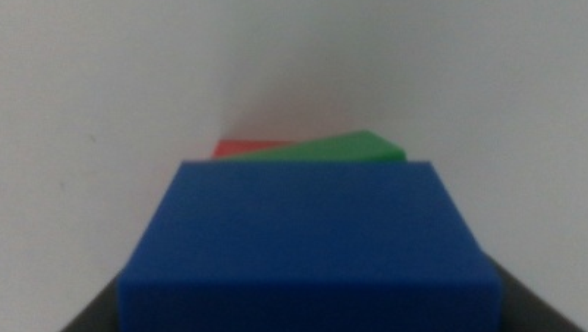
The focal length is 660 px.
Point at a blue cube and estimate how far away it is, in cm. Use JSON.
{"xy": [308, 281], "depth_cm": 10.0}
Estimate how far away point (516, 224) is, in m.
0.252
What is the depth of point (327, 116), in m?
0.246
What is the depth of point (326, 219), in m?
0.127
